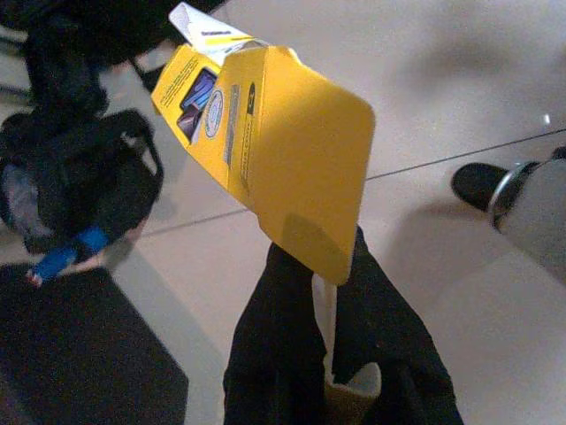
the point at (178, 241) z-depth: 821 mm
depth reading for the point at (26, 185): 706 mm
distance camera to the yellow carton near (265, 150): 78 mm
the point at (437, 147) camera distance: 585 mm
